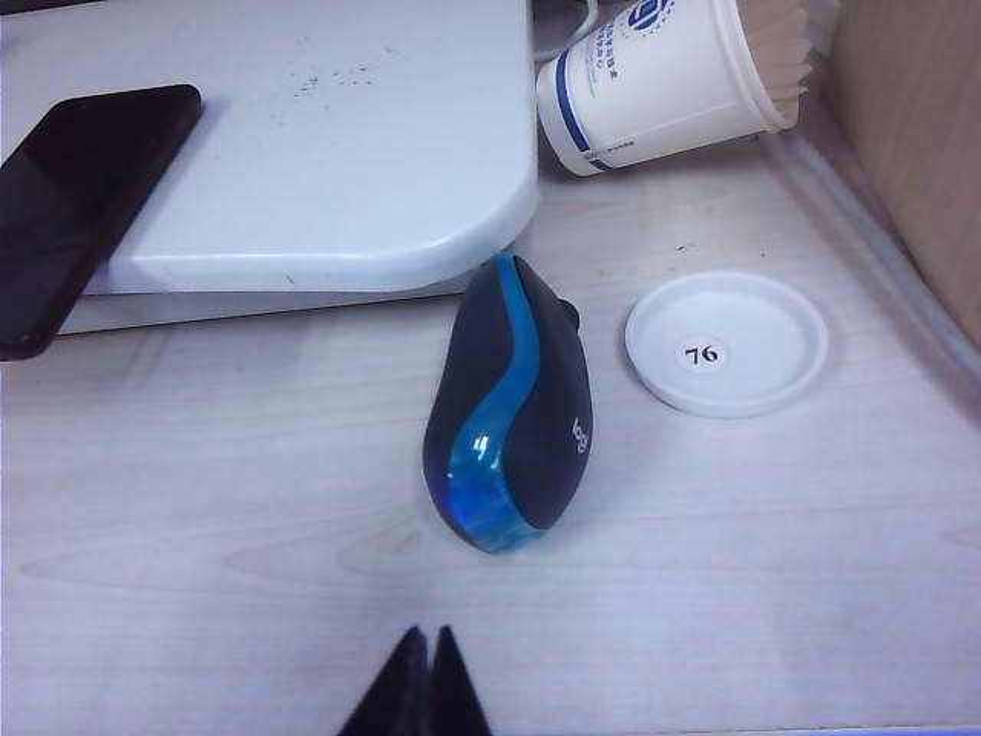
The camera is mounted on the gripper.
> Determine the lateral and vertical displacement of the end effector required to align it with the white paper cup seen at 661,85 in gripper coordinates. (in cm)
The sideways and vertical offset from the gripper's axis to the white paper cup seen at 661,85 is 6.7 centimetres to the right and 3.3 centimetres up.
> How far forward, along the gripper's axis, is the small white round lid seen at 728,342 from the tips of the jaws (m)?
Measured along the approach axis, the fingertips are short of the small white round lid seen at 728,342 by 0.158 metres.
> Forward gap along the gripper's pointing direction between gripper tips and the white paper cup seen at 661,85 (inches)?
Along the tool axis, the white paper cup seen at 661,85 sits beyond the tool tip by 8.9 inches.
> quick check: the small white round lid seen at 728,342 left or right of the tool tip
The small white round lid seen at 728,342 lies to the gripper's right.
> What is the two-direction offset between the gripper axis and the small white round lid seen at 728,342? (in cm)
The alignment correction needed for the small white round lid seen at 728,342 in the gripper's own frame is 8.8 centimetres to the right and 4.2 centimetres down.
